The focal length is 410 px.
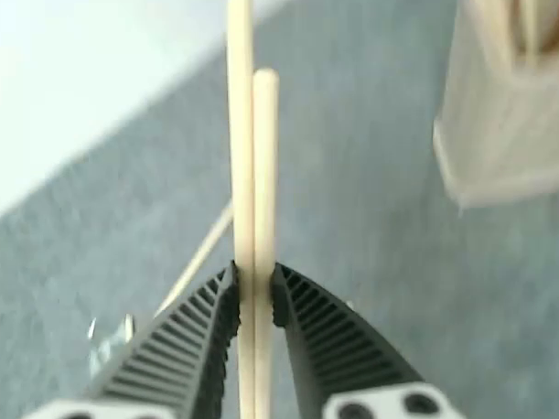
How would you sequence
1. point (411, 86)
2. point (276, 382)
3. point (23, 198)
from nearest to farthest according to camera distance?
point (276, 382), point (411, 86), point (23, 198)

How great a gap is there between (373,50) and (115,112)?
256 millimetres

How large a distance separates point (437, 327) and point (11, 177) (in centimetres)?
41.1

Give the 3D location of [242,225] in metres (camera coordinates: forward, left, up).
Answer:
(0.115, 0.010, -0.004)

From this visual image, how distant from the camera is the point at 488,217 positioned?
31.0 cm

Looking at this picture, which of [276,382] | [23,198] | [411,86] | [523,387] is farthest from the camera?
[23,198]

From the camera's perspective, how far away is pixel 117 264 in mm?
382

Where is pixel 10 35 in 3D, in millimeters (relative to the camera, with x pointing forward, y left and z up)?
(309, 203, 131)

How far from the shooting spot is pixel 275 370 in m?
0.316

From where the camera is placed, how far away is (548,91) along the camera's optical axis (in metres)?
0.191

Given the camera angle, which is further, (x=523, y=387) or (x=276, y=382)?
(x=276, y=382)

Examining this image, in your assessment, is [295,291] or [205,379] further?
[295,291]

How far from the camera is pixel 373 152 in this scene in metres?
0.346

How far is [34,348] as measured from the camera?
38.0cm

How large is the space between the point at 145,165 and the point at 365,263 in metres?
0.231

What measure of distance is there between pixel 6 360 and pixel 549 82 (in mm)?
467

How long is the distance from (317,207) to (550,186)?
172 mm

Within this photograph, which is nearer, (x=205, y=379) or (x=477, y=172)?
(x=205, y=379)

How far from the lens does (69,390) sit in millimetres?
358

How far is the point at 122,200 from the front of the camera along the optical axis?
0.401 m

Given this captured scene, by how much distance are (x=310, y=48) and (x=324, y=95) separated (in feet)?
0.170

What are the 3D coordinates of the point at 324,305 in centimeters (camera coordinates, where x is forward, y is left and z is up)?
(10.5, -1.1, -2.4)

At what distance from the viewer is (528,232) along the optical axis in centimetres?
29.9
